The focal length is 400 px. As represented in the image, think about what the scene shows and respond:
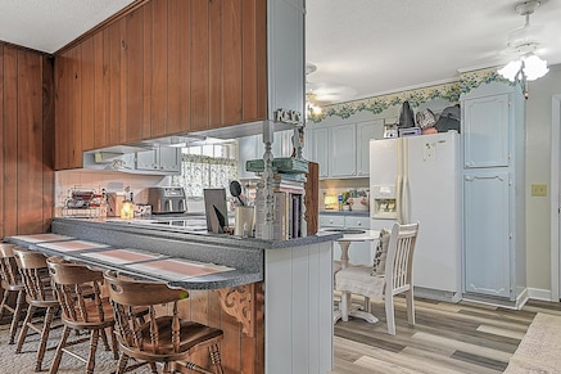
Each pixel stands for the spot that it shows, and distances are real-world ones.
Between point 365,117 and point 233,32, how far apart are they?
3731 mm

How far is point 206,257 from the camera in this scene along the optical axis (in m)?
2.26

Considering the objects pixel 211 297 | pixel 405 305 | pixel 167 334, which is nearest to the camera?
pixel 167 334

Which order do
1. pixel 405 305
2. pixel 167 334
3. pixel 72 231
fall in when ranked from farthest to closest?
pixel 405 305 > pixel 72 231 > pixel 167 334

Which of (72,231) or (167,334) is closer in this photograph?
(167,334)

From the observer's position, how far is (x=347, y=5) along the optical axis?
2962 millimetres

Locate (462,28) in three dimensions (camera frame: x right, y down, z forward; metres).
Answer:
(1.49, -1.30, 3.44)

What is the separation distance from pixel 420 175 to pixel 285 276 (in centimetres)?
300

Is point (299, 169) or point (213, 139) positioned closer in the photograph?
point (299, 169)

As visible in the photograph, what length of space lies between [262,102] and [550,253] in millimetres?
3980

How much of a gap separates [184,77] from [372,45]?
6.55 ft

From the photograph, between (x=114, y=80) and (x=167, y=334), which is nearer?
(x=167, y=334)

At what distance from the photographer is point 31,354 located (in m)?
2.78

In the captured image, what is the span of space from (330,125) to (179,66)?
3.70 meters

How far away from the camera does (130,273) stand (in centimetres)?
204

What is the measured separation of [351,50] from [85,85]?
243 cm

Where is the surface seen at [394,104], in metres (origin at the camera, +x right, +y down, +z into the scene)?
(1.48, -1.07, 5.39)

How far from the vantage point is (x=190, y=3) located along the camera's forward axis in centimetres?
247

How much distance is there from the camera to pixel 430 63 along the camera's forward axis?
14.2 ft

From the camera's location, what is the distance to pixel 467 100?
4544 millimetres

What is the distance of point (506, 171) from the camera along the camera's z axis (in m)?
4.32

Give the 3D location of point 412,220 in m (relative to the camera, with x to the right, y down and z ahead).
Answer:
(1.48, 0.38, 4.63)

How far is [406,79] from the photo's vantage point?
484cm
